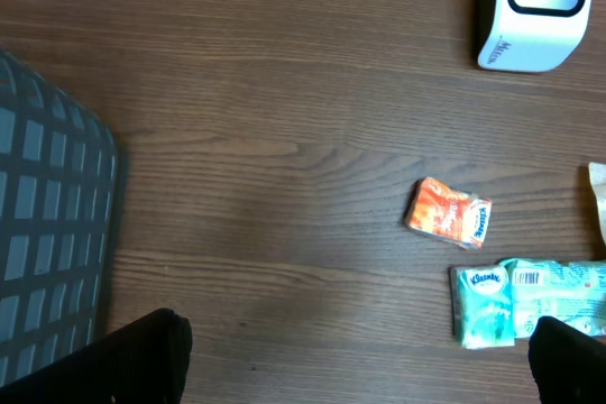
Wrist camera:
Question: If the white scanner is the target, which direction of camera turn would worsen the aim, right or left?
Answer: left

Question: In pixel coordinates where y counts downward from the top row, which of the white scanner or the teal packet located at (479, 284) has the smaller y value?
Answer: the white scanner

